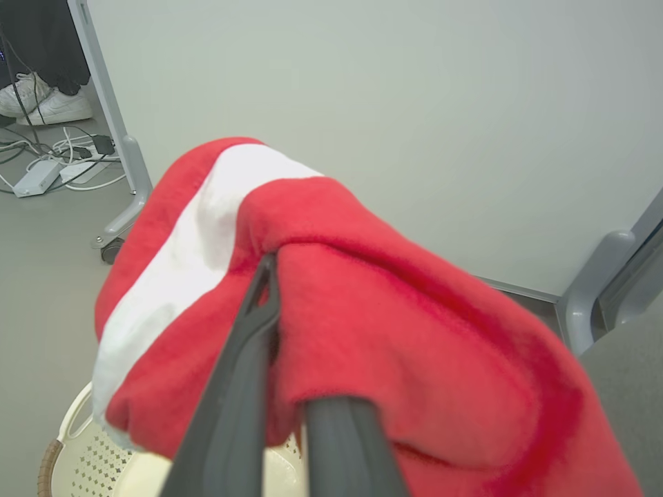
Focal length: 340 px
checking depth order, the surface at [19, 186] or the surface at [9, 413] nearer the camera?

the surface at [9, 413]

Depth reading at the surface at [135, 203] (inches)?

31.2 in

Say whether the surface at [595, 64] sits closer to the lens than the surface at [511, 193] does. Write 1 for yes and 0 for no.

1

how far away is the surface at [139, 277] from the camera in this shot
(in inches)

4.3 in

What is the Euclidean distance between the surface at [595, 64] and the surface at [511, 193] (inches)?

7.7 in

